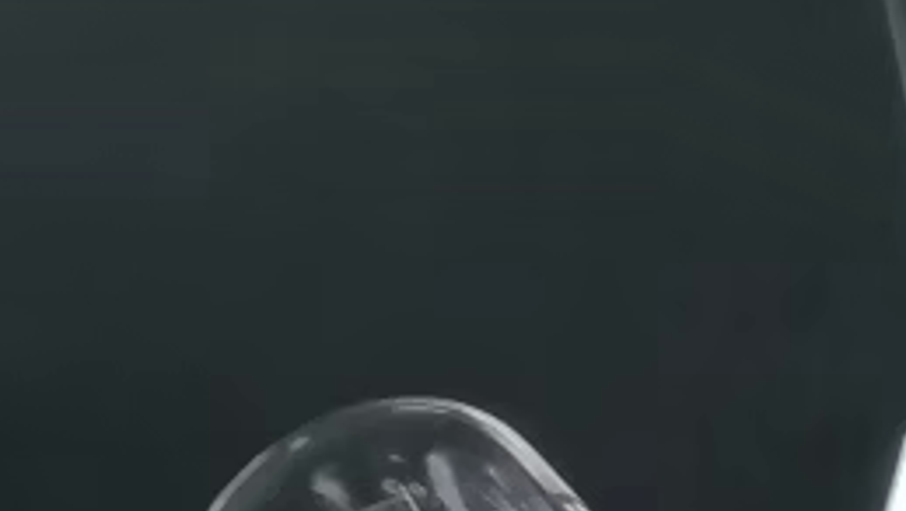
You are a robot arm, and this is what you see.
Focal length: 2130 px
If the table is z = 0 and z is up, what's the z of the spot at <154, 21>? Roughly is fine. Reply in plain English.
Its height is 0 mm.
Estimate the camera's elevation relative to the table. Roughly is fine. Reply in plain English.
It's 404 mm up.
